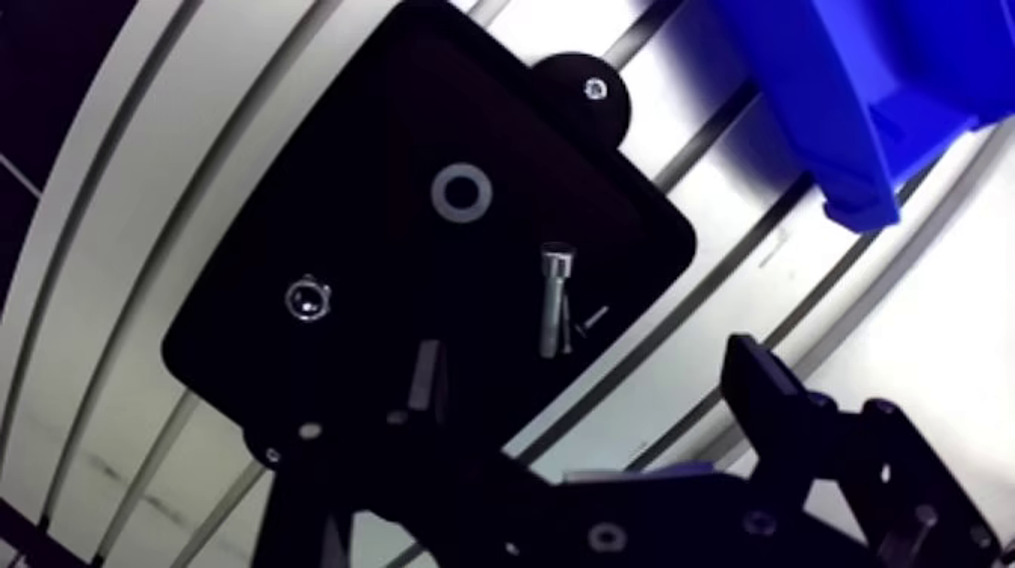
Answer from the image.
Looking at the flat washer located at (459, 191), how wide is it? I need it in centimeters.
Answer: Around 2.4 centimeters
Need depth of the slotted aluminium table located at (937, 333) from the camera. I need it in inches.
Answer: Around 9.9 inches
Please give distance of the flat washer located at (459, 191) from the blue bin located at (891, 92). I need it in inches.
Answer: Around 8.1 inches
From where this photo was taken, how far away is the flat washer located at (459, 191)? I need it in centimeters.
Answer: Around 22.2 centimeters
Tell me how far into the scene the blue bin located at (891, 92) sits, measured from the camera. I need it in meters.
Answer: Around 0.209 meters
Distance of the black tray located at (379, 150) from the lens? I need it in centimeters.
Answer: Around 21.5 centimeters
